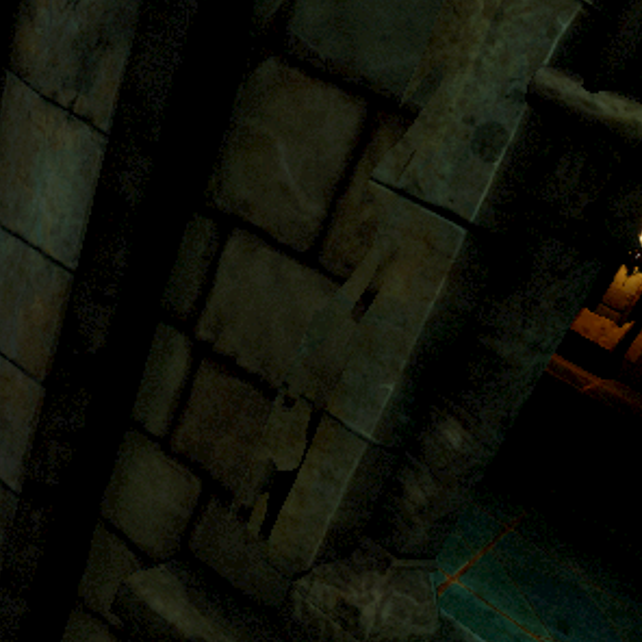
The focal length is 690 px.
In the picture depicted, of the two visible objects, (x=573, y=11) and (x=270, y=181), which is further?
(x=270, y=181)

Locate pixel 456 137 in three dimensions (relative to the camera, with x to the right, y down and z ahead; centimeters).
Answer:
(24, -30, 126)

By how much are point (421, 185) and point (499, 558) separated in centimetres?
356

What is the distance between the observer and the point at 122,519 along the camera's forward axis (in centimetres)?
173

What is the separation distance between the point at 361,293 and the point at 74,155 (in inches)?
26.6

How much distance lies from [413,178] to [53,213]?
0.80 m

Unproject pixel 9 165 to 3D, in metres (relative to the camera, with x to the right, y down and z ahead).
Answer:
(-0.68, -0.32, 1.67)

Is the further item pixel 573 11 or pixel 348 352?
pixel 348 352

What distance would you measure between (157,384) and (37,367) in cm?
27

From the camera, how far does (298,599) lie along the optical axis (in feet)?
4.66

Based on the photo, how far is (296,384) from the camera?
1443 mm

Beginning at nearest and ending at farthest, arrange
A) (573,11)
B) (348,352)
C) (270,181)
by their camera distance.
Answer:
(573,11), (348,352), (270,181)

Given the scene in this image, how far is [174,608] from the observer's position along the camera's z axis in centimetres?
142

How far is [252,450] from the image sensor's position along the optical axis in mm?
1517

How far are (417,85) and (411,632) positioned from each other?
1.07 metres

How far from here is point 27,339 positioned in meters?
1.67

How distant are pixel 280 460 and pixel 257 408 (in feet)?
0.41

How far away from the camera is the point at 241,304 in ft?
5.00

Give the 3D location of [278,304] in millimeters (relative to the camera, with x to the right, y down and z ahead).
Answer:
(-83, -21, 1470)

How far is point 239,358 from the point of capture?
1524 mm

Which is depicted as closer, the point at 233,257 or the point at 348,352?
the point at 348,352

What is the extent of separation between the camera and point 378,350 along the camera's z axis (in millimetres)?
1347

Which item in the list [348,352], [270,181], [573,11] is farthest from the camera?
[270,181]
